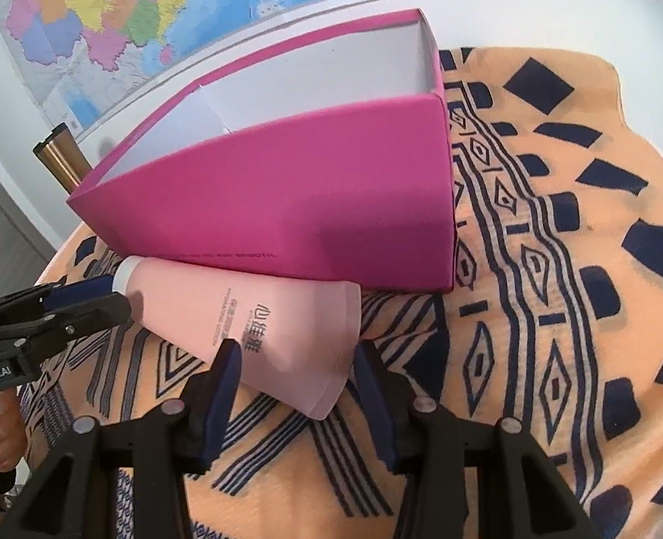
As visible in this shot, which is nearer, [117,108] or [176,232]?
[176,232]

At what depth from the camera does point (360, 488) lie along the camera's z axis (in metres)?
0.103

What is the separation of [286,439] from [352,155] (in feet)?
0.410

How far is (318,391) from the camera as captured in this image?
123 mm

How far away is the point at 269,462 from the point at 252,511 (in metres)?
0.027

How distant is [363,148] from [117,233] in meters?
0.210

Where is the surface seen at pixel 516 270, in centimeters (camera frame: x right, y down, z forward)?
(10.0, 0.1, 14.4)

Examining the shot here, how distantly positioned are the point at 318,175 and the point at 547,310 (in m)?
0.127

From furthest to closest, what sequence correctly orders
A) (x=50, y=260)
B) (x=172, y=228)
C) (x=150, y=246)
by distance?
1. (x=50, y=260)
2. (x=150, y=246)
3. (x=172, y=228)

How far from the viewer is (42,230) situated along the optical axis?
0.954 metres

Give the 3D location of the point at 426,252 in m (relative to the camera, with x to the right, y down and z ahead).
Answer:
(0.042, -0.008, 0.132)

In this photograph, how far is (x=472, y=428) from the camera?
71 mm

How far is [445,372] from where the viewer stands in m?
0.126

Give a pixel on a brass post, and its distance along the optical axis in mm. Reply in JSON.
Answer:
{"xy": [61, 157], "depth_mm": 355}

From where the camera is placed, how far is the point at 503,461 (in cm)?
5.5

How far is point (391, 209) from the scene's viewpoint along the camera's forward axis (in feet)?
0.388

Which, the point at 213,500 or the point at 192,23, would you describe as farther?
the point at 192,23

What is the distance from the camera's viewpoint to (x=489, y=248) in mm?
162
